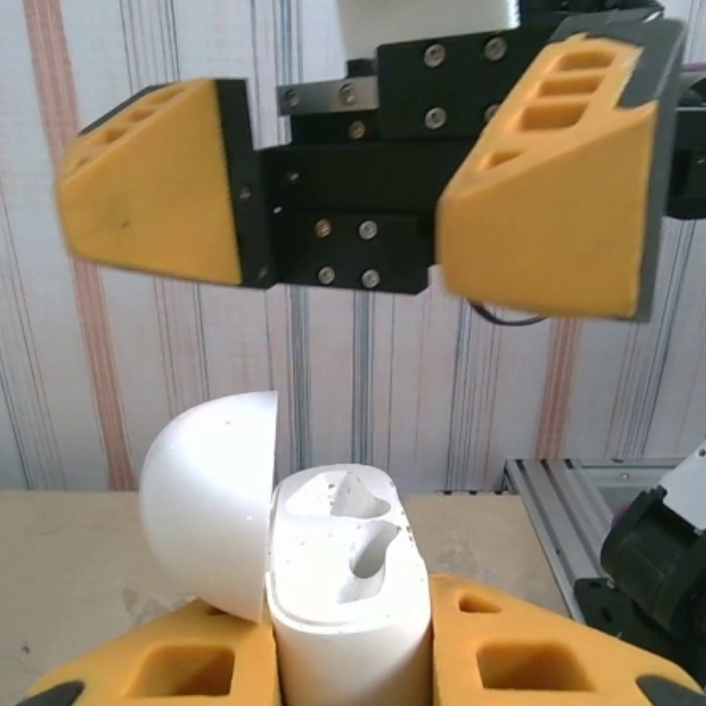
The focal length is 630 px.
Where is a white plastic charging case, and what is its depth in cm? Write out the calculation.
Pixel: (325, 542)
Opposite edges: (246, 617), (396, 494)
Size in pixels = sqrt((396 - 246)^2 + (617 - 494)^2) = 194 px
Physical size ≈ 2.5 cm
Distance from the camera = focal length * physical size / size in pixels = 630 * 2.5 / 194 = 8.1 cm
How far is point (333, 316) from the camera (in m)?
0.69
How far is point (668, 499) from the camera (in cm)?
42.2
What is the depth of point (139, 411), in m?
0.74
